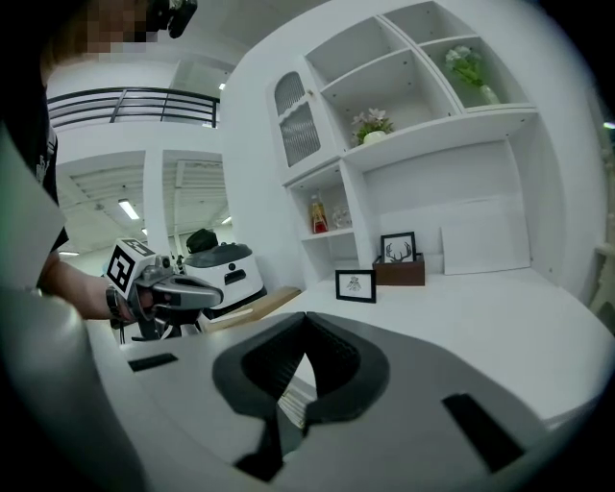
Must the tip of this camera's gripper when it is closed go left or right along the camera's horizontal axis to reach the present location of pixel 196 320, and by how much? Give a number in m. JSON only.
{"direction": "left", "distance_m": 0.176}

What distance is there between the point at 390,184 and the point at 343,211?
29.8cm

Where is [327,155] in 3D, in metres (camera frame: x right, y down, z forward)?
(0.068, -0.311, 0.468)

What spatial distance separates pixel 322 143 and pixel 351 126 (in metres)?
0.280

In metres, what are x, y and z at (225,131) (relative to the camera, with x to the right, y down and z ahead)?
(-1.149, -1.551, 1.559)

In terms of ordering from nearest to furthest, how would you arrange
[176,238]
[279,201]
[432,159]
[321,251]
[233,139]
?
[432,159], [321,251], [279,201], [233,139], [176,238]

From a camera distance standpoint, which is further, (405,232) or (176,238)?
(176,238)

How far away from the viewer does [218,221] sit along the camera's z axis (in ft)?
12.109

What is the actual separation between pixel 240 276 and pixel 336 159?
96.6 centimetres

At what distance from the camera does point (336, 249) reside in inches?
32.12

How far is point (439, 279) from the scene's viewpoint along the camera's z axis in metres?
0.447

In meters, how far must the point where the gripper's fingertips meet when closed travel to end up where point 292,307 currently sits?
0.469

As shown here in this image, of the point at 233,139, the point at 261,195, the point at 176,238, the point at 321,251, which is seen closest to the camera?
the point at 321,251

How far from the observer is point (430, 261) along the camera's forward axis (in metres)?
0.514

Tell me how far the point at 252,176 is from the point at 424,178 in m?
1.304

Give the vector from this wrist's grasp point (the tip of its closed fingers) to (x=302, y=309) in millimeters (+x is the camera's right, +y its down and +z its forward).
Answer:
(-14, 194, 396)

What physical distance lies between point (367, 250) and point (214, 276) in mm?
934

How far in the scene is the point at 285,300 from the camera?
2.862 ft

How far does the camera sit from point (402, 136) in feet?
1.093

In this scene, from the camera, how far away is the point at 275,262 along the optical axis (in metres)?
1.207

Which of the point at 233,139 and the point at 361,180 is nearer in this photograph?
the point at 361,180

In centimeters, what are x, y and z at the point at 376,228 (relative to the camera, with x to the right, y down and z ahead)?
(32.9, -6.9, 66.1)

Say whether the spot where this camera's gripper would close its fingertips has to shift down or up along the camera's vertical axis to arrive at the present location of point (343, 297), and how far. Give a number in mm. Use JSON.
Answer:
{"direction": "down", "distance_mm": 153}

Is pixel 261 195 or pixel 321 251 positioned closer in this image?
pixel 321 251

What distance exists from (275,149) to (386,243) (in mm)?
696

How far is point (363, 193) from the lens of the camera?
0.584 metres

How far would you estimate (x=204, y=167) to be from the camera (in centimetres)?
211.4
